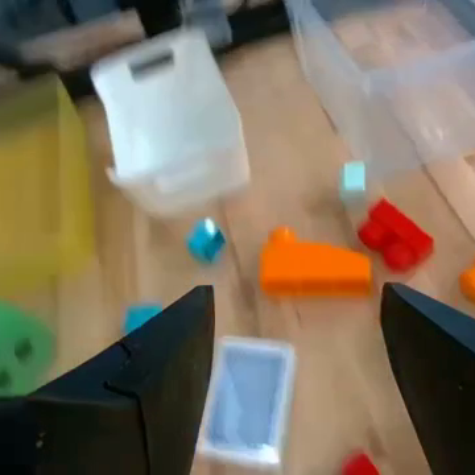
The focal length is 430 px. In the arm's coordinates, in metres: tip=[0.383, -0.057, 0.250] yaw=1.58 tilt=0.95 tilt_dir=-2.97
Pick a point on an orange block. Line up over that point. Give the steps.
Orange block: at (314, 261)
Where the gripper would land: (354, 440)
Offset right in the picture ≈ -0.018 m
Offset up in the picture ≈ 0.137 m
Picture right, in the arm's axes = (cos(yaw), sin(yaw)) = (cos(1.58), sin(1.58)) = (-0.009, 1.000)
Picture up, in the arm's axes = (-sin(yaw), cos(yaw)) = (-1.000, -0.009)
Move = offset right × picture right + offset up × picture up = -0.018 × (-0.009, 1.000) + 0.137 × (-1.000, -0.009) = (-0.137, -0.019) m
New position = tip + move = (0.383, -0.057) + (-0.137, -0.019) = (0.246, -0.076) m
Distance to move = √((-0.137)² + (-0.019)²) = 0.138 m
Already lined up (within 0.02 m)? 0.138 ≥ 0.02, so no
